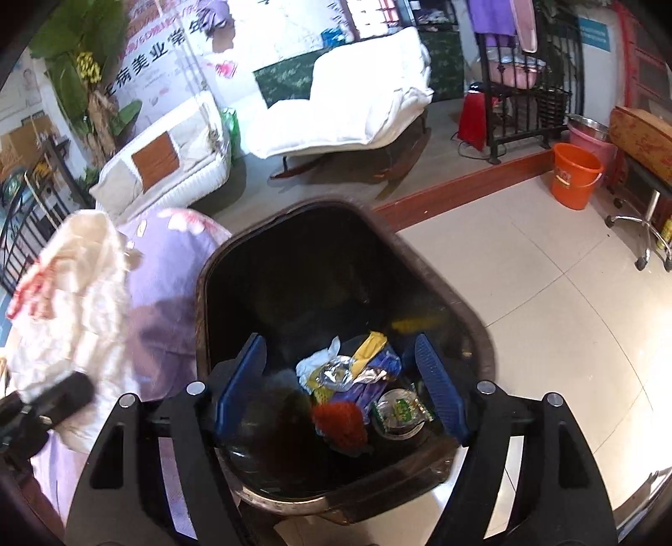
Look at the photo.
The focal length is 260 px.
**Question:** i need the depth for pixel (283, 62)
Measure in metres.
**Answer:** 1.494 metres

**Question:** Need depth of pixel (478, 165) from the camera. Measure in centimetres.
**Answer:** 106.6 centimetres

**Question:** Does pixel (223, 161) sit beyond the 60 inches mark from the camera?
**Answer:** no

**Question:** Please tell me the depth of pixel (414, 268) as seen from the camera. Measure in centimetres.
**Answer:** 20.2 centimetres

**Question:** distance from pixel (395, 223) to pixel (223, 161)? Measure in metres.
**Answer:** 0.944 metres

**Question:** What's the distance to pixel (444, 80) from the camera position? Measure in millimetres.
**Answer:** 1779 millimetres

